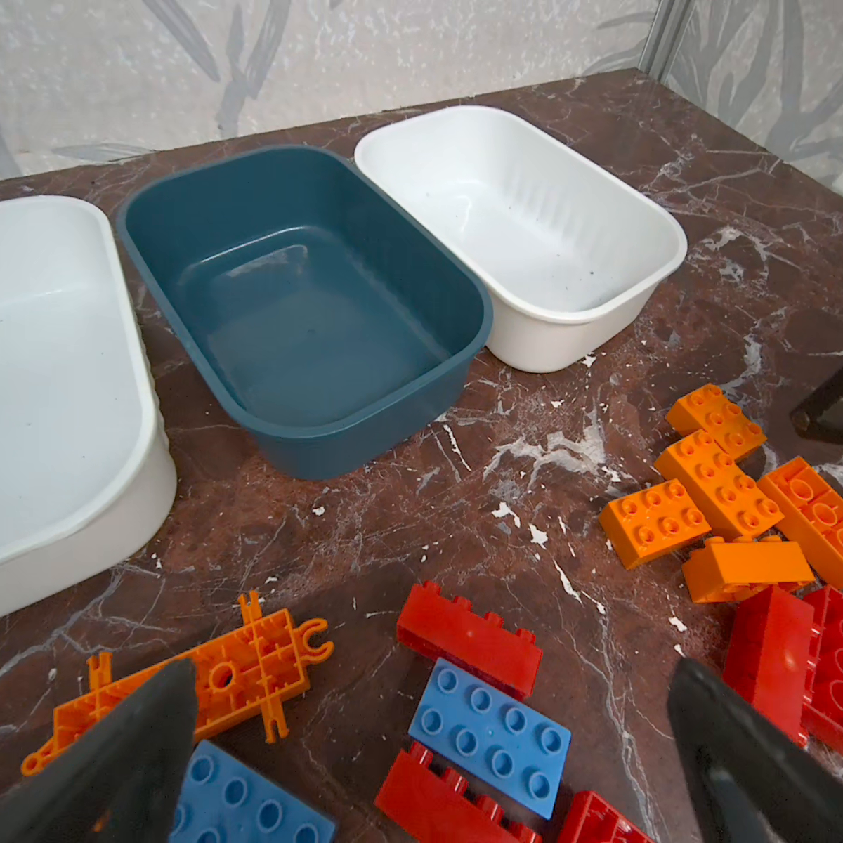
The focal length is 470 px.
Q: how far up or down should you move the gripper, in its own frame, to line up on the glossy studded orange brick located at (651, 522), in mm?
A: 78 down
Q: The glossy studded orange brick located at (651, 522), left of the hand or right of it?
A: right
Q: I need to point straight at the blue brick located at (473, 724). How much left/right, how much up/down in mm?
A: 20 to the right; 113 down
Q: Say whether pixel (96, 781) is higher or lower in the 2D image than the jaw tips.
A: lower
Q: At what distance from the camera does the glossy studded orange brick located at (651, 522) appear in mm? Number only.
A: 263
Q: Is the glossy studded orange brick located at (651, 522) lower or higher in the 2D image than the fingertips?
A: higher
